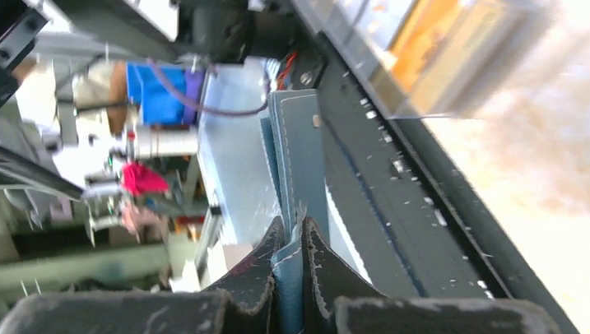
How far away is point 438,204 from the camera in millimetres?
298

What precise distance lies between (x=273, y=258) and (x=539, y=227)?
20.6 centimetres

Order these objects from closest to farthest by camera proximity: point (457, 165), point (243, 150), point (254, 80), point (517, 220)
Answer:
point (517, 220), point (457, 165), point (254, 80), point (243, 150)

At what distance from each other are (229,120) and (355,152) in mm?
429

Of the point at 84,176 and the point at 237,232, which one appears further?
the point at 84,176

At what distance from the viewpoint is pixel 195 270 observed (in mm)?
980

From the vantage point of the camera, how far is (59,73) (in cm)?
71.8

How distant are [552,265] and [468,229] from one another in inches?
2.93

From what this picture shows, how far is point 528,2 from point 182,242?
4979 millimetres

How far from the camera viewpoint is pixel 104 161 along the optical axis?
9.879 feet

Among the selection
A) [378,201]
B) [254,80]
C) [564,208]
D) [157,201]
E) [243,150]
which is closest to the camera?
[564,208]

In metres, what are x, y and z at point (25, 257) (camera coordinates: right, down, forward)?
(-3.176, 1.071, 4.228)

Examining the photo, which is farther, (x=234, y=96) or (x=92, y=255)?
(x=92, y=255)

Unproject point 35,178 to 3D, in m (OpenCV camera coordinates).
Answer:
(-0.094, 0.004, 0.131)

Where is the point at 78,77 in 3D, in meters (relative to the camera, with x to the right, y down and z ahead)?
(-0.442, -0.183, 0.739)

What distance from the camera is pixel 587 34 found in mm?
193

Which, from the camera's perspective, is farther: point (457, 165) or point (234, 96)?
point (234, 96)

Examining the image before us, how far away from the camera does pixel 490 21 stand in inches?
8.50

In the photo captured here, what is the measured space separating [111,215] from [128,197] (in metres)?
0.278

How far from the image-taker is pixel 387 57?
1.038 feet

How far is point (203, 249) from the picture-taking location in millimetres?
911

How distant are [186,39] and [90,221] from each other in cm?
345.5

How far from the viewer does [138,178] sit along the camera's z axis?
9.064 ft
